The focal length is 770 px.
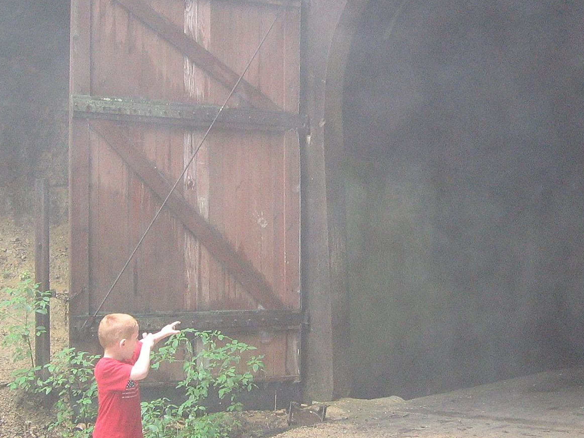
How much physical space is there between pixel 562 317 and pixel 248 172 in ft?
16.3

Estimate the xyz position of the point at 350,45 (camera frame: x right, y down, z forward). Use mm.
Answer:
(457, -1339, 5948)

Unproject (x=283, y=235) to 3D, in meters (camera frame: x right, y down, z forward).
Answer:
(-0.06, 0.12, 5.56)

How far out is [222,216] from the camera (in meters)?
5.39

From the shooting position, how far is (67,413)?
4.85 metres

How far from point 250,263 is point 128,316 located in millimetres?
2668

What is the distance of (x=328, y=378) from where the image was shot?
5.60 m

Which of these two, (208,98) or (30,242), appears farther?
(30,242)

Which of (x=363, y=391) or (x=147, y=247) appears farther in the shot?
(x=363, y=391)

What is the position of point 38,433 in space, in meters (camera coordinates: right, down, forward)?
(-1.60, 1.36, 4.84)

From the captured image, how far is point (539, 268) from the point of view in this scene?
8.53m

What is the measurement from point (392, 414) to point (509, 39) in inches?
170

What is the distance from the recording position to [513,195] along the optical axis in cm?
832

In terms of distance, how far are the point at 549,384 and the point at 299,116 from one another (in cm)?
345

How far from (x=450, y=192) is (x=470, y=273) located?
2.96 ft

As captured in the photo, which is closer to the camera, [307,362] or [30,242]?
[307,362]

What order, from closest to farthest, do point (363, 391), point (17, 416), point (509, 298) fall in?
point (17, 416)
point (363, 391)
point (509, 298)

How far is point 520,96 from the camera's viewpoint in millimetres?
8182

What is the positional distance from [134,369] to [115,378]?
0.26ft

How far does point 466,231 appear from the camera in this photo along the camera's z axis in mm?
7828

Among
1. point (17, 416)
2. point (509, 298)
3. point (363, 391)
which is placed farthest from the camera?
point (509, 298)

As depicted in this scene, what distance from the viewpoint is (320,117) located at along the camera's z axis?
576cm

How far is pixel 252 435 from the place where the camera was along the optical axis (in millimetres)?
4908
